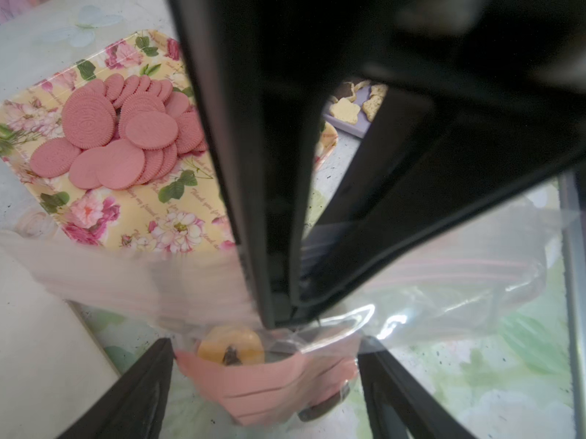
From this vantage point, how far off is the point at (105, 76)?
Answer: 264 mm
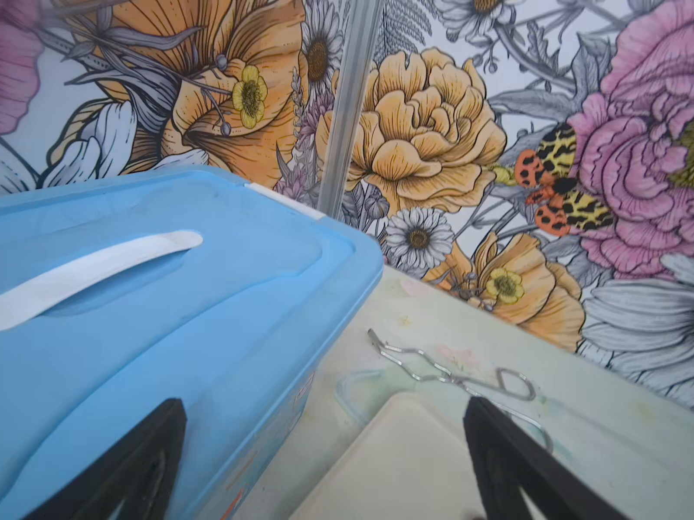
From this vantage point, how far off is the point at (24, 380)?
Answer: 107 mm
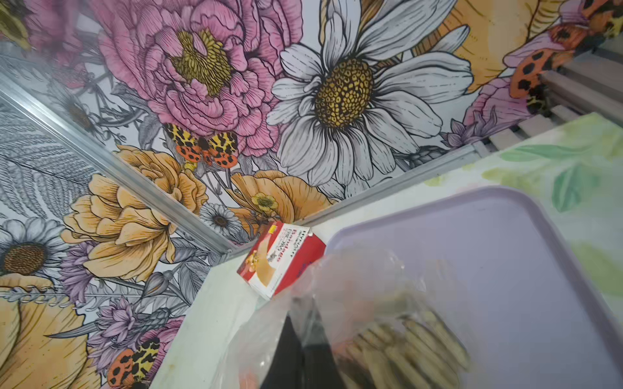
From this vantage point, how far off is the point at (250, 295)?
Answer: 394 mm
